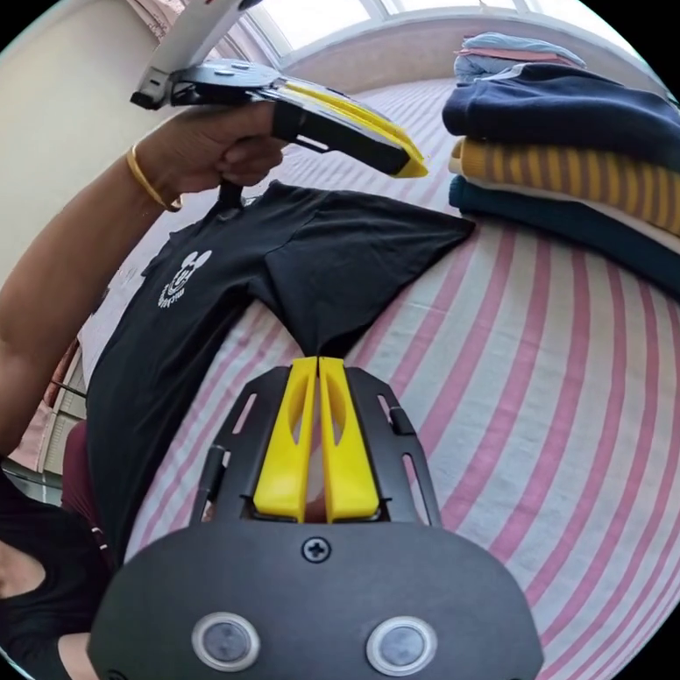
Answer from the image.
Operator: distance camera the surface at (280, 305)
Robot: 23.7 cm.
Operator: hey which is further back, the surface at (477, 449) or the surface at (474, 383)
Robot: The surface at (474, 383).
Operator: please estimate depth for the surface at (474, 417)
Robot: 12.8 cm.
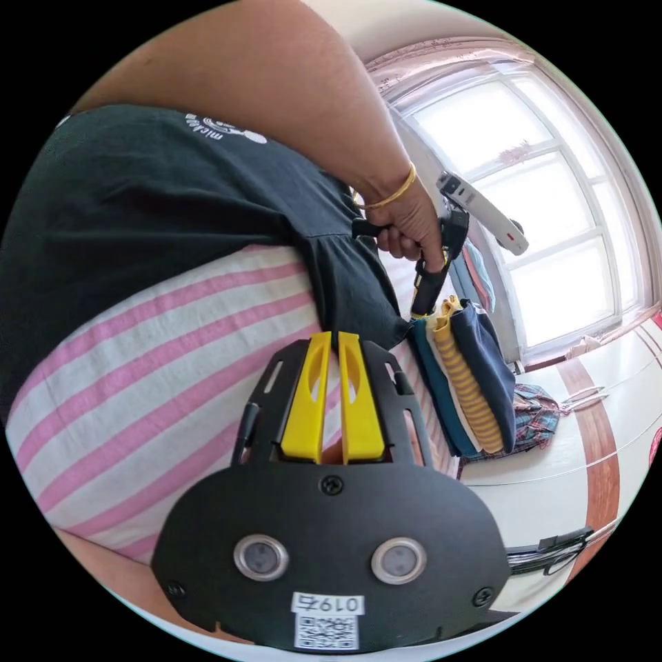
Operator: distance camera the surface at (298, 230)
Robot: 18.6 cm.
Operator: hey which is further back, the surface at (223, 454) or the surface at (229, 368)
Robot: The surface at (229, 368).
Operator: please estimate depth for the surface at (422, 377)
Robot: 33.8 cm.
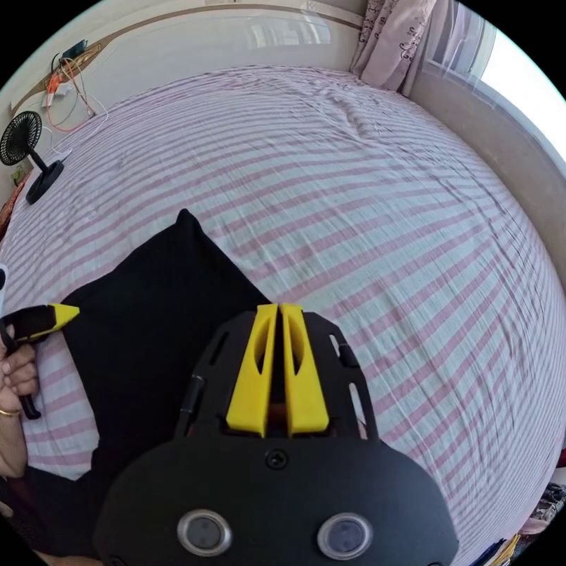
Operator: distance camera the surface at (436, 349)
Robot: 16.6 cm.
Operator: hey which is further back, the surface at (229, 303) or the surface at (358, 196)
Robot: The surface at (358, 196).
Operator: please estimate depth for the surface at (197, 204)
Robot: 22.0 cm.
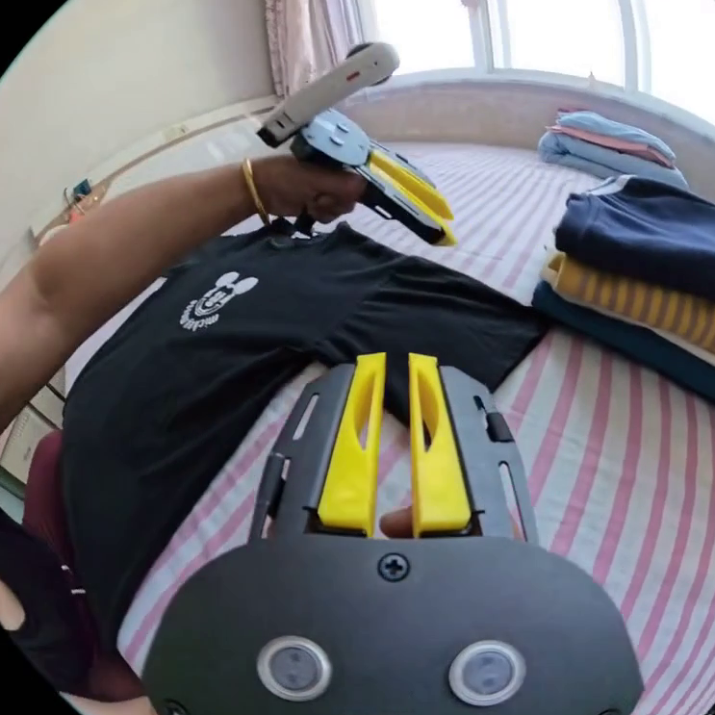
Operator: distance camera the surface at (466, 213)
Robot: 46.5 cm.
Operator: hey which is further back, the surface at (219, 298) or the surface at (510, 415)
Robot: The surface at (219, 298).
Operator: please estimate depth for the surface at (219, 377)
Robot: 29.3 cm.
